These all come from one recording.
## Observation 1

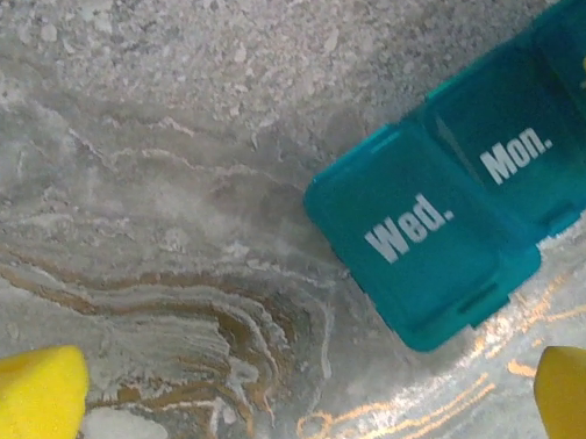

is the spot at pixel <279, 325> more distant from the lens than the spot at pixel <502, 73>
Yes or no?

yes

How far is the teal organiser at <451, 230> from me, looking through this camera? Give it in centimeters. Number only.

10

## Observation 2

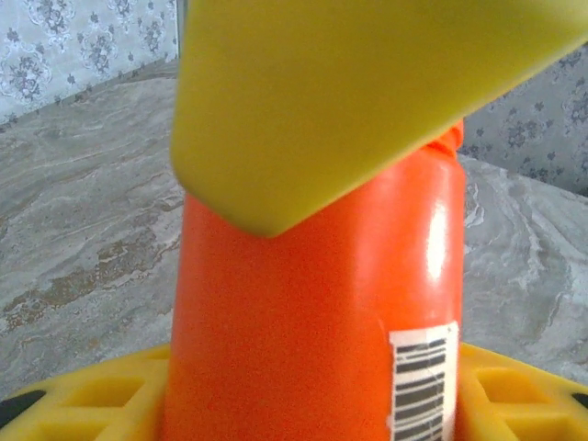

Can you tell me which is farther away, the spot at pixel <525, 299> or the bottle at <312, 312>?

spot at pixel <525, 299>

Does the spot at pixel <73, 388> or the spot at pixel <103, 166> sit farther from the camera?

spot at pixel <103, 166>

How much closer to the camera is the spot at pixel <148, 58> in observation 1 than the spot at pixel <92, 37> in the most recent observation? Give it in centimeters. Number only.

37

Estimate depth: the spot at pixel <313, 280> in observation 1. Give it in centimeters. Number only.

12

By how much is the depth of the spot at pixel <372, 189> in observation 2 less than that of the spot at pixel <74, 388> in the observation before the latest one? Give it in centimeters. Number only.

4

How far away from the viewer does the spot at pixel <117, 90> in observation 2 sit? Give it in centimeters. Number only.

50

